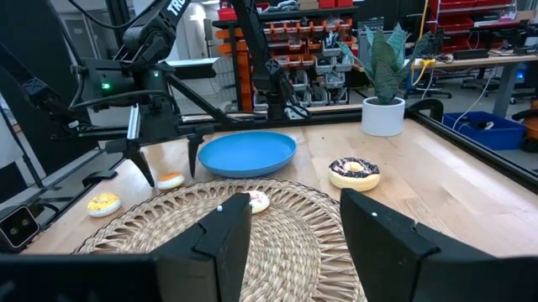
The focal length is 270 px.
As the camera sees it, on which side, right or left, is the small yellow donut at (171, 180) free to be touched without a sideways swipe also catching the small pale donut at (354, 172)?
left
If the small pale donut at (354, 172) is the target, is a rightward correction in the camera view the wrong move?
no
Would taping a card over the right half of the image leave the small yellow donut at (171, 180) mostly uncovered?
yes
